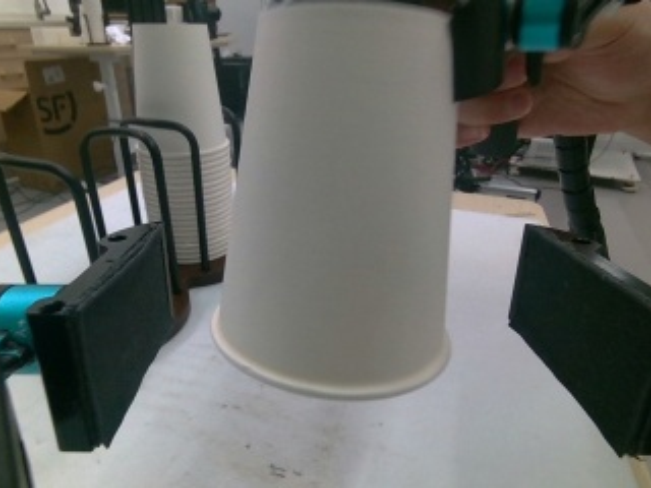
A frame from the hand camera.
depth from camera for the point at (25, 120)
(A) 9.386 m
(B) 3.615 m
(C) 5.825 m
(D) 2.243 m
D

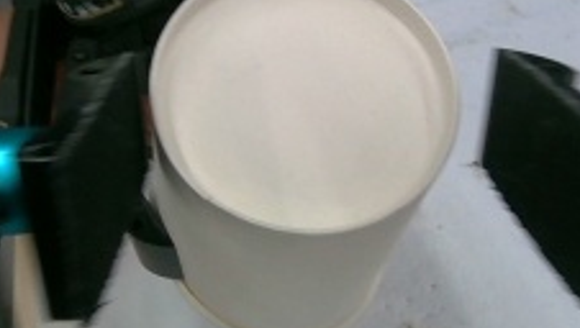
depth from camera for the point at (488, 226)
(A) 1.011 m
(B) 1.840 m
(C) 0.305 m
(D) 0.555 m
C

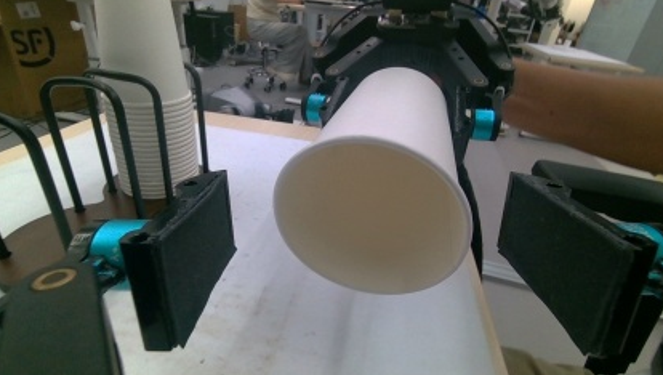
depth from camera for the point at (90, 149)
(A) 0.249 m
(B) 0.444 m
B

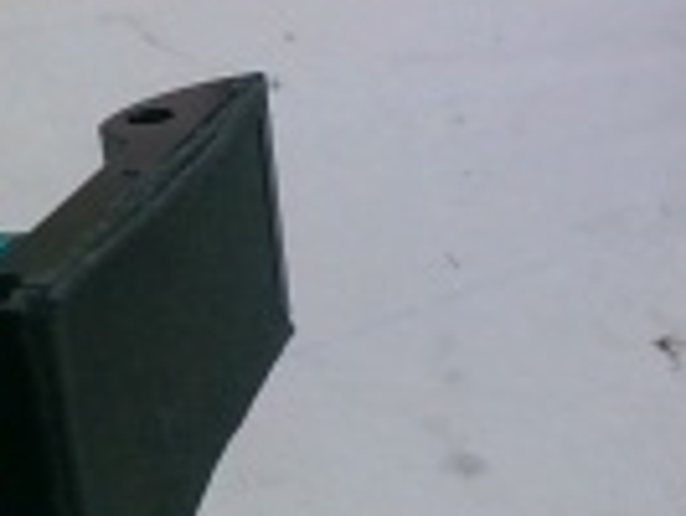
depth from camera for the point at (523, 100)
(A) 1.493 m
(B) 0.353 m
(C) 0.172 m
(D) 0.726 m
B

